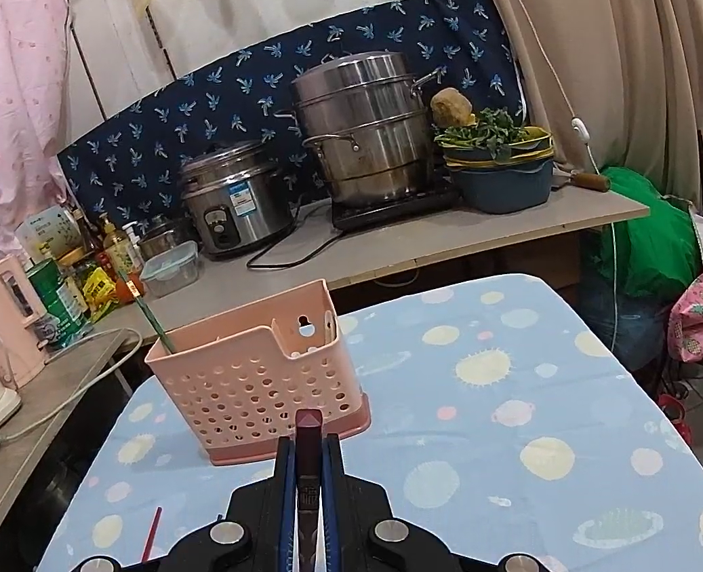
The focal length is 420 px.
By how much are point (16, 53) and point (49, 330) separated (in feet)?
2.986

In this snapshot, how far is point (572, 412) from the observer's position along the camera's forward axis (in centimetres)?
33.9

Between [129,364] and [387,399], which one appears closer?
[387,399]

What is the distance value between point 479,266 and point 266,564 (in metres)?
0.779

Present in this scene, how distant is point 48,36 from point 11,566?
1.512 metres

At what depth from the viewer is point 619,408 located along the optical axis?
32.1cm

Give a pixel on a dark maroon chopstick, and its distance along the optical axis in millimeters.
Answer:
[308,434], 105 millimeters

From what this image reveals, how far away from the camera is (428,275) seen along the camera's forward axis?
0.739 metres

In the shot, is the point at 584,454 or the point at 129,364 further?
the point at 129,364

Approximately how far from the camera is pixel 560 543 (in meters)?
0.230

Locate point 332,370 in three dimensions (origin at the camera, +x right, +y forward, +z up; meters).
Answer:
(-0.017, 0.377, -0.076)

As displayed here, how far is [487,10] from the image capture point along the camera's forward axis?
3.206 feet

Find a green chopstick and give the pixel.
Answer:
[148,315]

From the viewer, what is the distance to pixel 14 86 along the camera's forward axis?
0.847 metres

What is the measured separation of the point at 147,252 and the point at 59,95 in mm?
685

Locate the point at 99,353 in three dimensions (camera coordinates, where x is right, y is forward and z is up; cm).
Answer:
(-44.9, 65.0, -11.0)

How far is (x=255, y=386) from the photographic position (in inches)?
14.61

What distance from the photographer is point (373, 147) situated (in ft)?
2.698

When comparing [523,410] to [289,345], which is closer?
[523,410]
